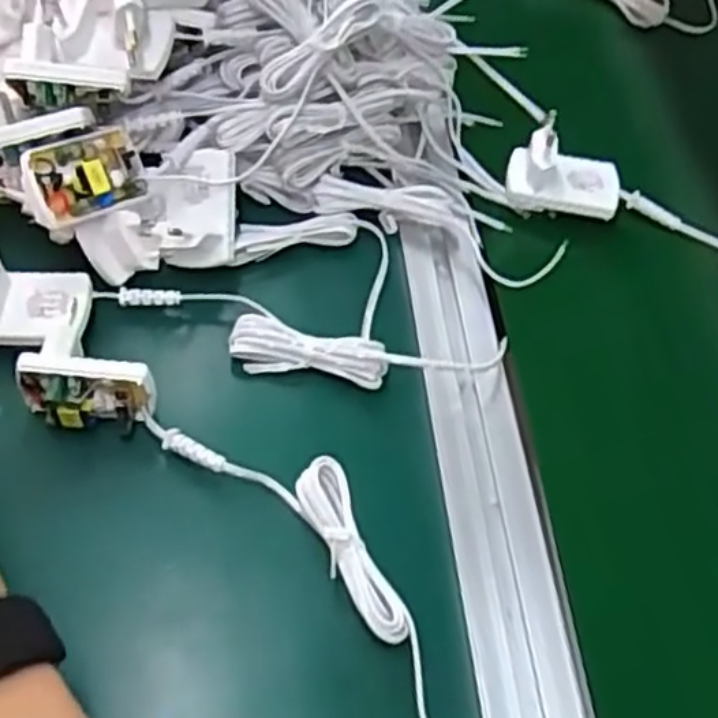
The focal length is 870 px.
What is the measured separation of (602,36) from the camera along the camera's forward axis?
67.1 cm

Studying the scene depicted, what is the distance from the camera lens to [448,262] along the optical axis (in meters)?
0.482

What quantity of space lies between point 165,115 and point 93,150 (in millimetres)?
51

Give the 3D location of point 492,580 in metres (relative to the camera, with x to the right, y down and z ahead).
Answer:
(0.055, 0.092, 0.392)

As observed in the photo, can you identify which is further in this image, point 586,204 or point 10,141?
point 586,204

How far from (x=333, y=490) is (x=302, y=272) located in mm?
130

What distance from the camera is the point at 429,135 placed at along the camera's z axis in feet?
1.690

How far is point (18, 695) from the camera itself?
0.856 feet

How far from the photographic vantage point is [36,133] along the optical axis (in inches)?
15.63

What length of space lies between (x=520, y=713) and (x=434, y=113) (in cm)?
31.8

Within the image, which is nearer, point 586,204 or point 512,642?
point 512,642

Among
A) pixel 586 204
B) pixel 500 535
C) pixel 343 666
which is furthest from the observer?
pixel 586 204

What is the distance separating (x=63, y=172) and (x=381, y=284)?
16.9 centimetres

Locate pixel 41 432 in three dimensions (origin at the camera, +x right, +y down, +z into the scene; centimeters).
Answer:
(-14.7, 3.3, 39.9)

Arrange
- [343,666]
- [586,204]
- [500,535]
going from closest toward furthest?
[343,666]
[500,535]
[586,204]

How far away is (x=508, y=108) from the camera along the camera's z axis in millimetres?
507

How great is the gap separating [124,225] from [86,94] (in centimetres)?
6.9

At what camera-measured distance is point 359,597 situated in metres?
0.362

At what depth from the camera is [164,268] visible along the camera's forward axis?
0.431 m

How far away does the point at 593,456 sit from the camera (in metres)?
0.477

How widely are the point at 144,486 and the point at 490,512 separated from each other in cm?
15.6

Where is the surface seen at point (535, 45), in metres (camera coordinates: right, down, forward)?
(0.142, -0.254, 0.689)
